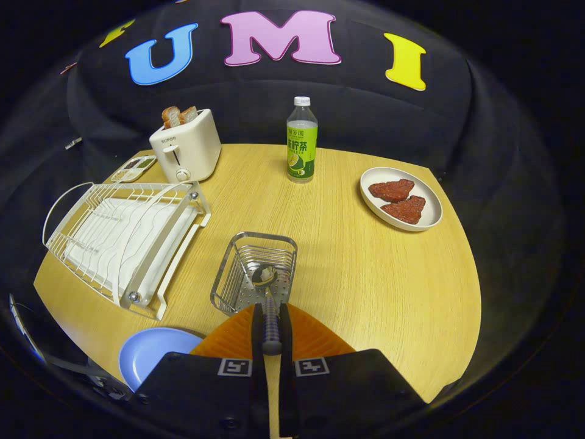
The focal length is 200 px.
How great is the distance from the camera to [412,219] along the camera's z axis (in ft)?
1.127

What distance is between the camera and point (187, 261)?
0.293 m

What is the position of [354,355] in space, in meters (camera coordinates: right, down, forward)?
(0.029, 0.067, 0.064)

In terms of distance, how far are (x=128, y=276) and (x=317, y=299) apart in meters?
0.322

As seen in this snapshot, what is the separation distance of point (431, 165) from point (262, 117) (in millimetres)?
671

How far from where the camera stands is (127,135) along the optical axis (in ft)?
1.924

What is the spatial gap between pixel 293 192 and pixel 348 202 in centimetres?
11.5

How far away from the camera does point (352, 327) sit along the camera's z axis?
22.2cm

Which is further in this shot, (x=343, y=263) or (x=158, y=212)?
(x=158, y=212)

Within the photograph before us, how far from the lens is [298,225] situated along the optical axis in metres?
0.349

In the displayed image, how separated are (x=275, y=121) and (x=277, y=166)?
0.751 feet

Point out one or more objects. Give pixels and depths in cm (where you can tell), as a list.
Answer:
- rack (122, 241)
- worktop (365, 274): 28.1 cm
- basket (282, 286): 25.8 cm

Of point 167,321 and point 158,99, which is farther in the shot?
point 158,99

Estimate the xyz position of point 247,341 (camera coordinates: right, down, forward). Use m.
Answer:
(-0.021, 0.072, 0.082)

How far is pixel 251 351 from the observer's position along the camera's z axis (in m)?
0.073

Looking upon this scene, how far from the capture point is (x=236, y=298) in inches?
9.61

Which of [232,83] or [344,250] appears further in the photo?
[232,83]

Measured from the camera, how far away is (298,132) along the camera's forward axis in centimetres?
34.3
